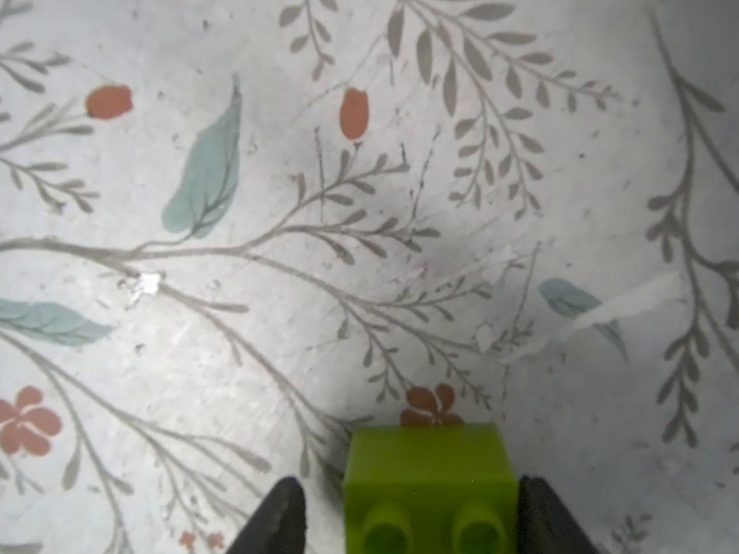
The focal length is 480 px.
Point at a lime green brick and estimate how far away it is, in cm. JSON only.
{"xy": [431, 484], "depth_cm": 8.4}
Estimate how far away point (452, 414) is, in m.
0.10
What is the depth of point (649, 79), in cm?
9.8
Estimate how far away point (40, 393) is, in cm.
10.1
